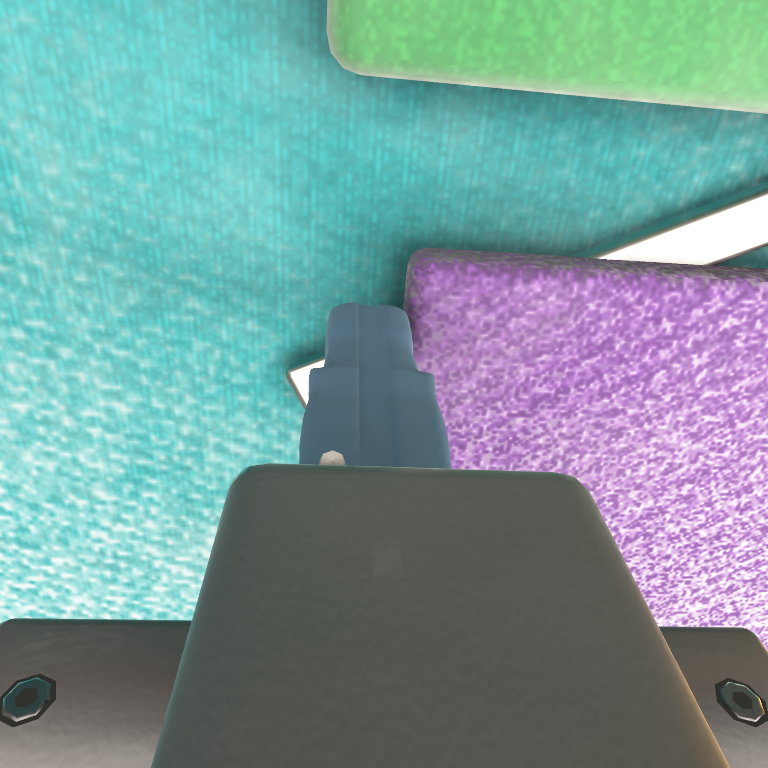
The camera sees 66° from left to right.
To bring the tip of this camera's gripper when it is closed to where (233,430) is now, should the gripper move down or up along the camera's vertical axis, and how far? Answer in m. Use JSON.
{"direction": "down", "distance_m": 0.031}

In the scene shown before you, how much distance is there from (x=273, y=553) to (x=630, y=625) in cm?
2.4

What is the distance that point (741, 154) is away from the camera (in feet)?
0.548

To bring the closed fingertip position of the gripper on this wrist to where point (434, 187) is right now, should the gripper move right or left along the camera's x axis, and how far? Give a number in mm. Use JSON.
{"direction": "right", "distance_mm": 19}

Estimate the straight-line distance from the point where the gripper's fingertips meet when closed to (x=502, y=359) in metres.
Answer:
0.041

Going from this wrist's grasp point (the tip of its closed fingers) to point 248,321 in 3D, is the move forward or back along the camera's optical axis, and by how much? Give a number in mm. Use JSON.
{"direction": "forward", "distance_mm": 19}

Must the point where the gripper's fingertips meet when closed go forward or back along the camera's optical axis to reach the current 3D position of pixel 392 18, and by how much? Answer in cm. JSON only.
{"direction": "back", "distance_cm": 4.4}

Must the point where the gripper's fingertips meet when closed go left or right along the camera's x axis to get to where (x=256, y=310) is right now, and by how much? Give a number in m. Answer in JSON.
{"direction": "left", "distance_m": 0.035}

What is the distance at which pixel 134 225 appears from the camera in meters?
0.171

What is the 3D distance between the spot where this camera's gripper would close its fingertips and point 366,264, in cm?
2.4

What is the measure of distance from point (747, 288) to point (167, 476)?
0.198m

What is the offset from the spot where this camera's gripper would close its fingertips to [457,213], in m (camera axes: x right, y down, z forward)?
(0.026, -0.035, 0.005)

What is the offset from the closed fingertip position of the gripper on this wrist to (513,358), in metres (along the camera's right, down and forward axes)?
(0.043, 0.007, 0.006)

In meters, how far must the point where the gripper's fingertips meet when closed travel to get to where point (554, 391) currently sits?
0.060

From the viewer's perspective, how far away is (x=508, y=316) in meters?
0.167

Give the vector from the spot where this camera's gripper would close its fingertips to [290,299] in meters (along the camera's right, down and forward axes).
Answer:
(-0.024, -0.011, 0.016)

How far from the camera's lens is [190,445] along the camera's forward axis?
8.30 inches

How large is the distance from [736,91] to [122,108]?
0.492 ft

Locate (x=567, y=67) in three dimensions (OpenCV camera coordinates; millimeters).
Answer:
(40, -69, 130)

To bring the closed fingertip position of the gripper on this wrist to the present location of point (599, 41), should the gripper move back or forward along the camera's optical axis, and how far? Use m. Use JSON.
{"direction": "back", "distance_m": 0.041}
